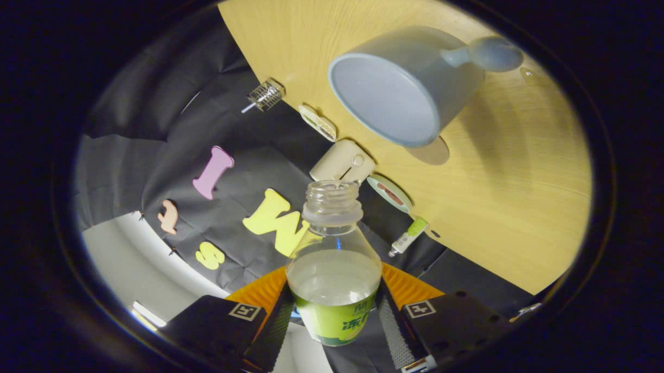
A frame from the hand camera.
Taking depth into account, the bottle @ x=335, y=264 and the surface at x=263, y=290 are 52 mm apart.
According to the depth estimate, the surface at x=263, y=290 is 85 mm from the camera.
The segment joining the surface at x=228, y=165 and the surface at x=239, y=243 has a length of 472 mm.
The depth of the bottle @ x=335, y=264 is 86 mm.
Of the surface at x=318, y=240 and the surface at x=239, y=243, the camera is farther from the surface at x=239, y=243.
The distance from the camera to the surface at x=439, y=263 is 850 mm.
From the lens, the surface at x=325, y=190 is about 91 mm away.
